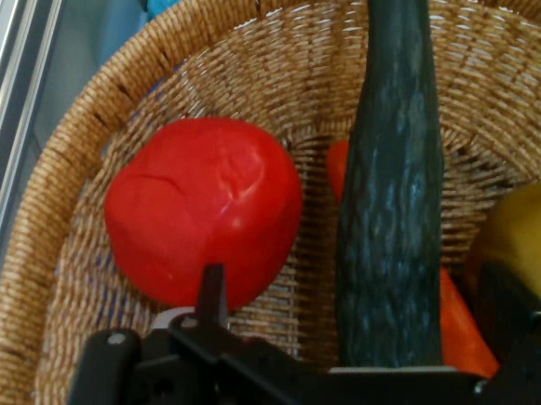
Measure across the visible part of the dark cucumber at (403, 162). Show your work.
Actual size ≈ 3.1 cm
Endpoints: (348, 162), (442, 163)
Size in pixels = √((442 − 348)² + (163 − 162)²) = 94 px
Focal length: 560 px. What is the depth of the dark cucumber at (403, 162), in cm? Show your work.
Depth = focal length × actual size / size in pixels = 560 × 3.1 / 94 = 18.5 cm
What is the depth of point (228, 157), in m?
0.202
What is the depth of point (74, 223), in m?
0.224
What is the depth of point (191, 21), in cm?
22.5
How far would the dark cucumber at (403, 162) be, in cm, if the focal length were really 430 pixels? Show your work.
Depth = focal length × actual size / size in pixels = 430 × 3.1 / 94 = 14.2 cm
